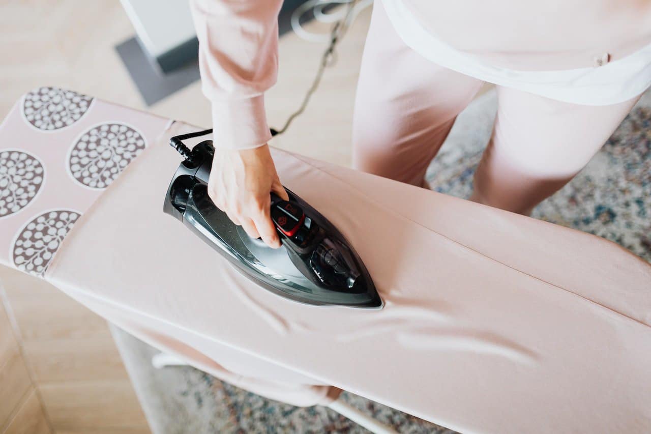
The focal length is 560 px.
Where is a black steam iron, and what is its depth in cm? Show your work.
Pixel: (295, 225)
Endpoints: (172, 178), (379, 308)
Apparent size = √((379 - 172)² + (308 - 178)²) = 244 px
True size ≈ 27.0 cm
Depth = focal length · true size / apparent size = 560 · 27.0 / 244 = 62.0 cm
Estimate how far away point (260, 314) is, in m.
0.632
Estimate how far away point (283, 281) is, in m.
0.616
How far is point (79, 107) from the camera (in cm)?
78.9
